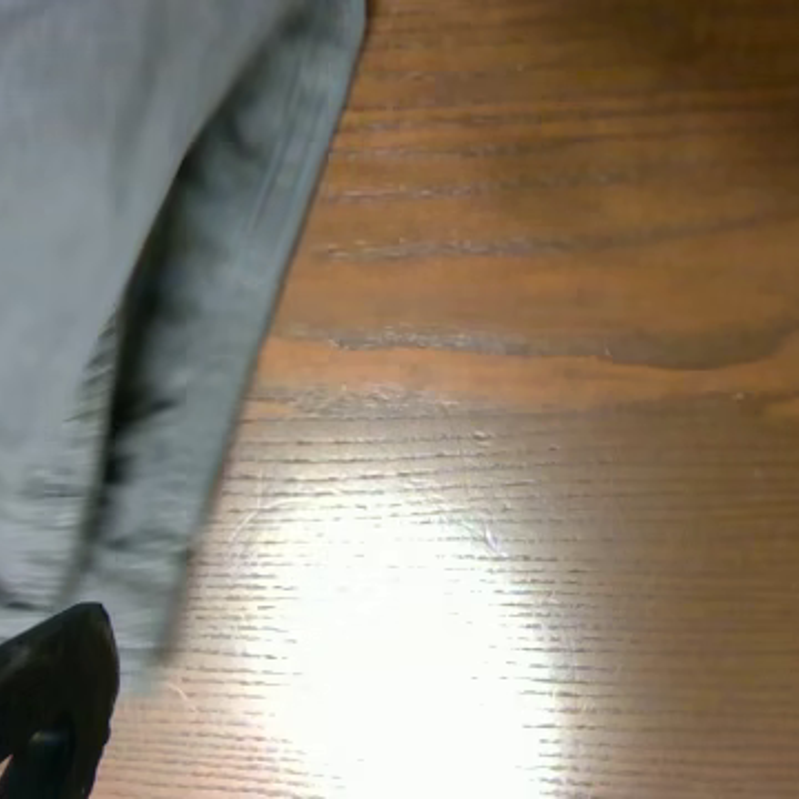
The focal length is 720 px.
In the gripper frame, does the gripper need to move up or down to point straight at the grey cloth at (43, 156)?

For pointing at the grey cloth at (43, 156), the required vertical shift in the tool frame is up.

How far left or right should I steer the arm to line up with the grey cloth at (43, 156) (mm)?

129 millimetres to the left to line up with the grey cloth at (43, 156).

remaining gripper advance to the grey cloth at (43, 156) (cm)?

15.5 centimetres.

